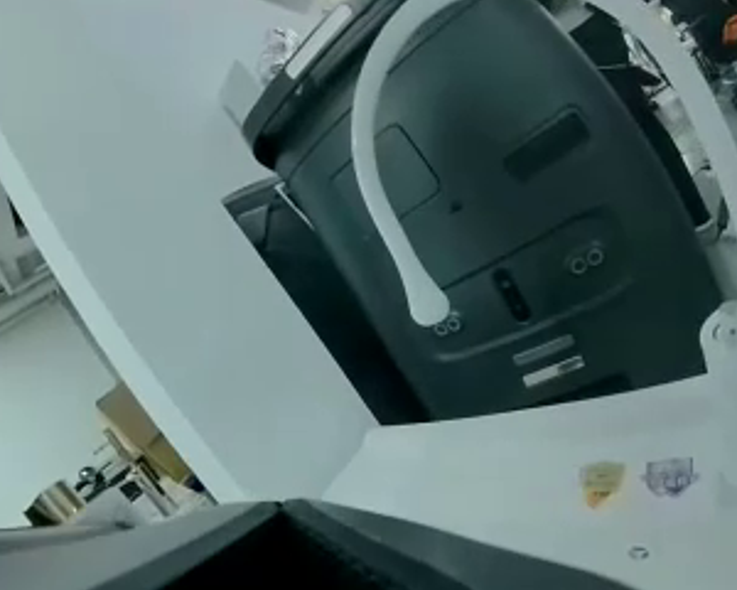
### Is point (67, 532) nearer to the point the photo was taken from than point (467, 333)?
yes

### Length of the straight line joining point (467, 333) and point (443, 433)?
The distance separating point (467, 333) and point (443, 433) is roughly 224 millimeters.

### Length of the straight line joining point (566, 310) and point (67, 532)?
The segment joining point (566, 310) and point (67, 532) has a length of 609 millimeters.

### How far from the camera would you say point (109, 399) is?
The camera is separated from point (109, 399) by 1187 millimeters.

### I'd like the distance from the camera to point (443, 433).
The depth of point (443, 433) is 433 millimeters.

